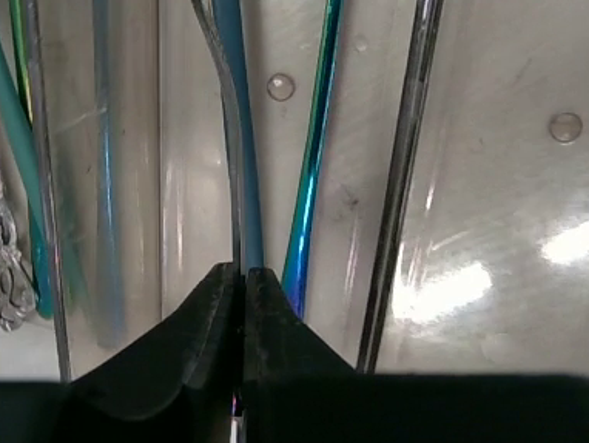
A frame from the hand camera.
Suppose a half-photo thumbnail must include the blue spoon located at (107, 108). Which half, left or right, should it show?
Answer:
left
Suppose a toss meant for the silver utensil located at (219, 62) hit the rainbow spoon located at (319, 108) instead. Did it go wide to the left or right of the target, as seen by the camera?
Answer:
right
To find the rainbow spoon located at (319, 108) in the image after spotting the silver scrollwork handle located at (0, 255), should I look right or left?
Answer:
right
Shove the silver utensil located at (219, 62) toward the blue spoon located at (107, 108): does it go left or right in this picture?
Answer:
left
